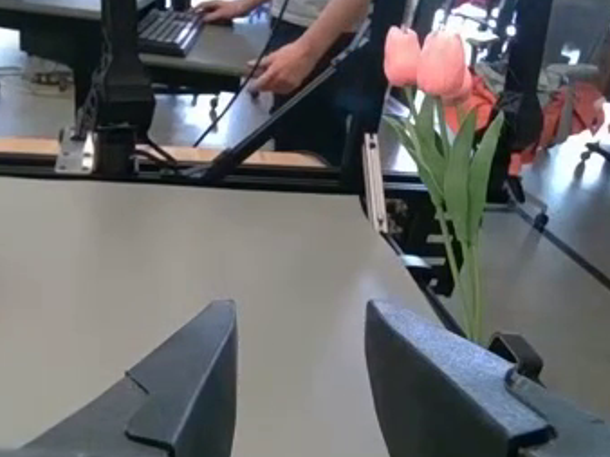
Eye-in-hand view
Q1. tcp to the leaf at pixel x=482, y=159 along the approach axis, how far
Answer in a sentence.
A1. Along where the gripper points, the separation between its tips and the leaf at pixel x=482, y=159 is 328 millimeters.

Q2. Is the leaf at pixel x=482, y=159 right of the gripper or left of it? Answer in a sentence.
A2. With the gripper as reference, the leaf at pixel x=482, y=159 sits to the right.

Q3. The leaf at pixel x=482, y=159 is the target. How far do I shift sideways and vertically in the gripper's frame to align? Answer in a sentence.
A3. In the gripper's own frame, pointing the fingers straight at the leaf at pixel x=482, y=159 calls for a shift of 162 millimeters right and 40 millimeters down.

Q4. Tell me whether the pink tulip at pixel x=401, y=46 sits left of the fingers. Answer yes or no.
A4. No.

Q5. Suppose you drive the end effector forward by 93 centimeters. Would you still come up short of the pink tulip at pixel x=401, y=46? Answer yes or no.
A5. No.

